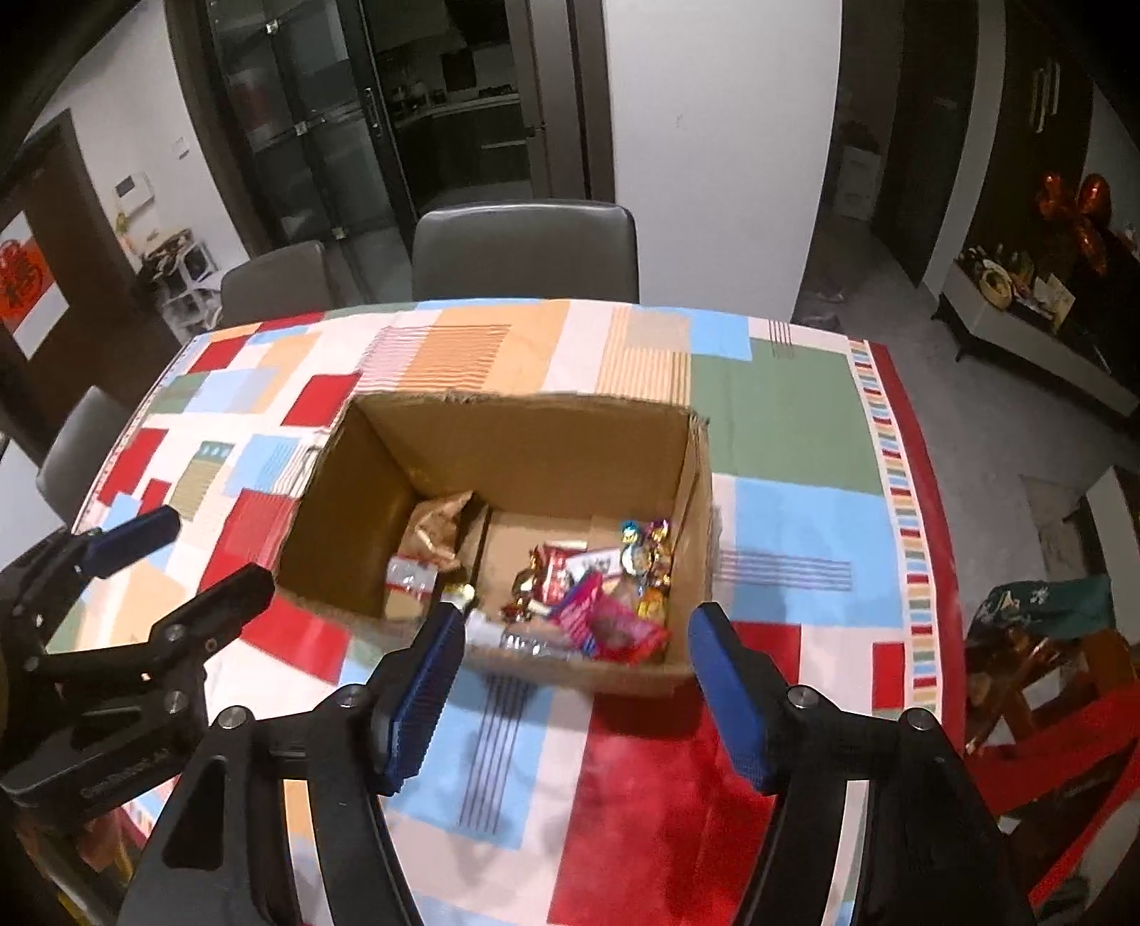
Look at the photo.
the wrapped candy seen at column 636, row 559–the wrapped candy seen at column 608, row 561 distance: 2.2 cm.
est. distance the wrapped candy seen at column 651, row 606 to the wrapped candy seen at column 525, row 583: 9.9 cm.
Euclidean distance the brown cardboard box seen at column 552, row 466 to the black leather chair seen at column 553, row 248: 43.0 cm.
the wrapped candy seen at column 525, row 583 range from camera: 33.7 cm.
